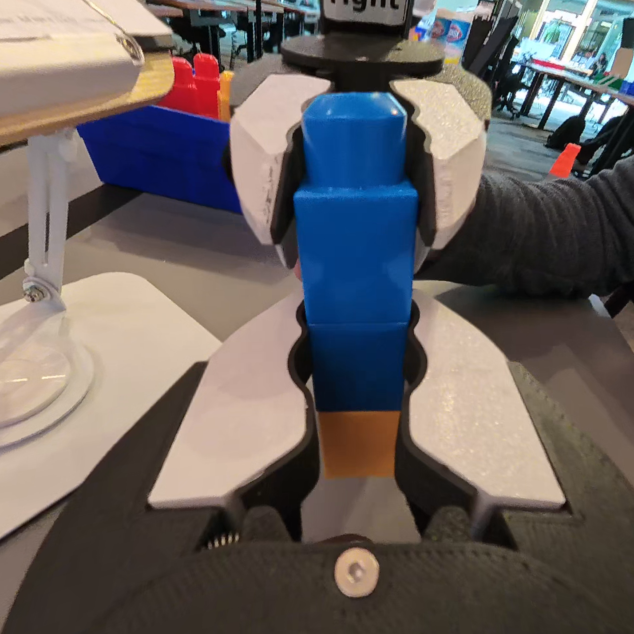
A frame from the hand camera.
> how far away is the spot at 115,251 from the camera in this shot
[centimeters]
Maybe 36.7 centimeters.
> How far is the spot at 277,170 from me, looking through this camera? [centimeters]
I'd say 9.1 centimeters.
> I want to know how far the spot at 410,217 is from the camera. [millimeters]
89 millimeters or so.
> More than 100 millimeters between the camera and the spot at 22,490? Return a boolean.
true
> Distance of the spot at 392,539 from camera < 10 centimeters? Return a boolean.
false
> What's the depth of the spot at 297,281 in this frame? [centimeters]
Maybe 36.1 centimeters.
